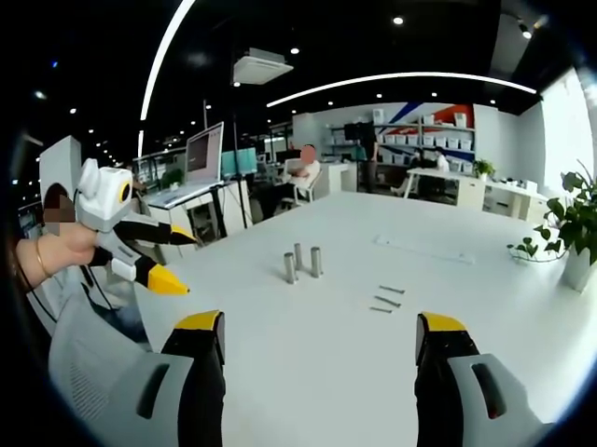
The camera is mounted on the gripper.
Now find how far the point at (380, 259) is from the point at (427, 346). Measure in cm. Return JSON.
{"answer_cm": 38.4}
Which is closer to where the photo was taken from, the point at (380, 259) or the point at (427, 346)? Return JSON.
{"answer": "point at (427, 346)"}
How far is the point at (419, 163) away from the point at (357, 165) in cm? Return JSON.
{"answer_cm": 175.3}
